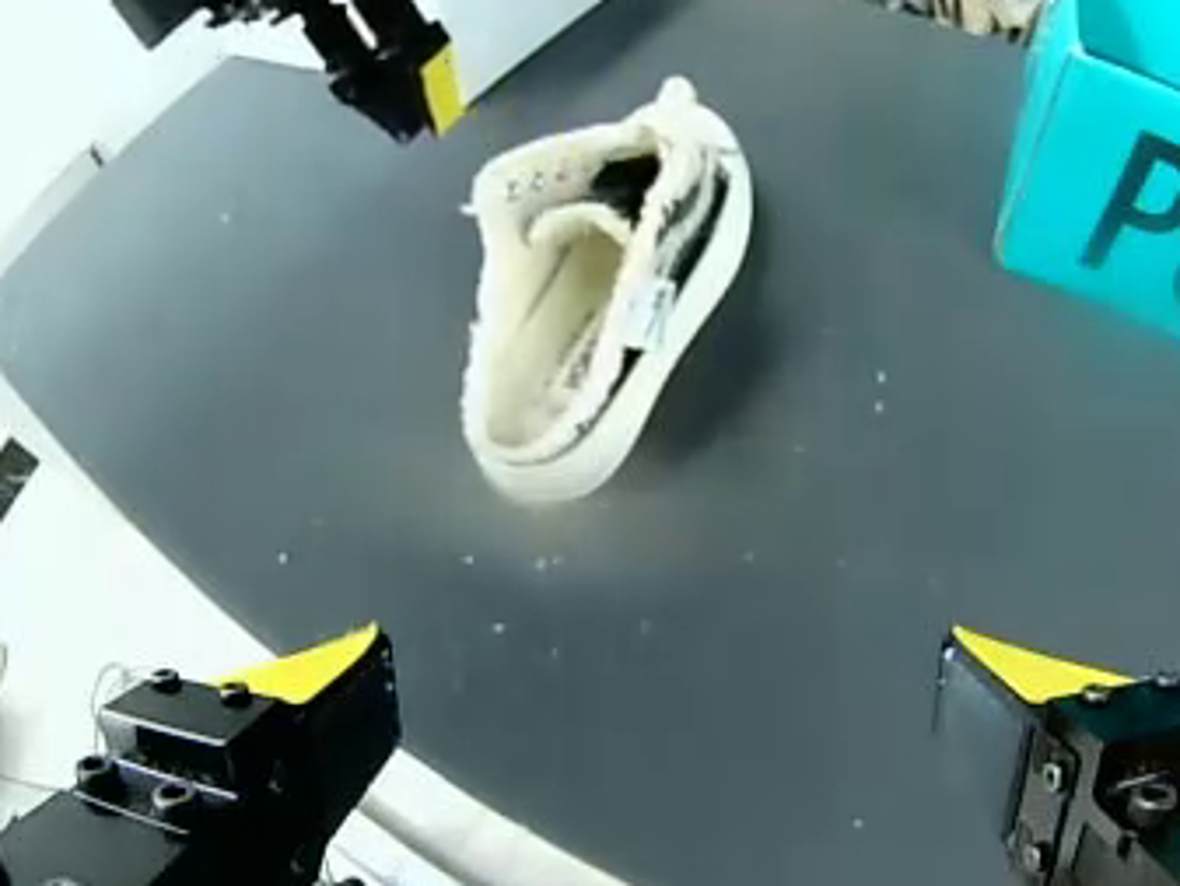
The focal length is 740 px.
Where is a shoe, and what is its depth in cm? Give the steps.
Position in the image: (618, 222)
Edge pixels: (481, 286), (723, 295)
Span in pixels = √((723 − 481)² + (295 − 286)²) = 242 px
Physical span ≈ 11.7 cm
Depth = focal length × physical span / span in pixels = 740 × 11.7 / 242 = 35.8 cm
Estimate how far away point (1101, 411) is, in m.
0.359
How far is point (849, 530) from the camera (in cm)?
33.2
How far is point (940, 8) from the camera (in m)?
1.573
